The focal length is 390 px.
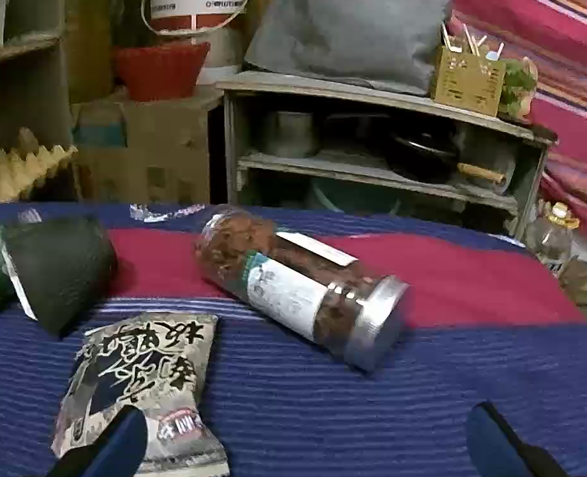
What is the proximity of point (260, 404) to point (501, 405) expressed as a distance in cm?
14.4

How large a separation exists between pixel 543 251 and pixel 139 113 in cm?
116.3

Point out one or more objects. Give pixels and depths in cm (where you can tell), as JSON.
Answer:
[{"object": "black-and-white snack packet", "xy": [140, 382], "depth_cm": 18.7}, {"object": "clear jar", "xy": [303, 292]}]

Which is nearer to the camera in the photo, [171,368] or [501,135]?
[171,368]

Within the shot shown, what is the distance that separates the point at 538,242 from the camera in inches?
41.29

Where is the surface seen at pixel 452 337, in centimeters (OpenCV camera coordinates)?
(10.8, 6.5, 24.5)

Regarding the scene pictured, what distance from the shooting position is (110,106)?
763 millimetres

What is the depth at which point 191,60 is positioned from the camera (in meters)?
0.807

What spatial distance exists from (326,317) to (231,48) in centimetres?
97.7

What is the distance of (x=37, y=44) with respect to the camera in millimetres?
614

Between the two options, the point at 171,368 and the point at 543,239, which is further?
the point at 543,239

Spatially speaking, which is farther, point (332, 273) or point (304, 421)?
point (332, 273)

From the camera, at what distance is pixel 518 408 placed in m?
0.193

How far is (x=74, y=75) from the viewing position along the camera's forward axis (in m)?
0.771

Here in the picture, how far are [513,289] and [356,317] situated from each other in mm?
171

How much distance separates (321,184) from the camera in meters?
1.035

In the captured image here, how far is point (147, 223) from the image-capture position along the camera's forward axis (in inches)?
13.50

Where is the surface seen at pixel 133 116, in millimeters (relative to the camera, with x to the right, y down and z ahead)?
(-336, -266, 760)
